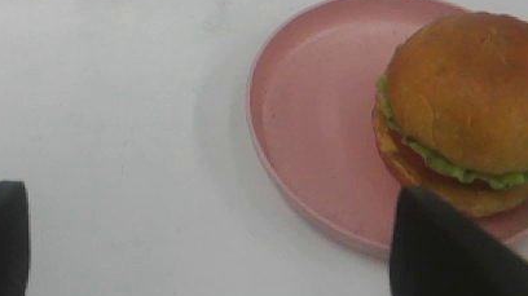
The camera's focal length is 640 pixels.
please estimate depth for the burger at column 483, row 107
I need it in millimetres. Leave out the unit. -> 334
Is the pink plate at column 320, row 114 inside 500mm of the manipulator's finger tips? Write 1 for yes and 0 for no. -> 1
Which side would I find the burger at column 483, row 107 on relative to my fingers, left or right? -> right
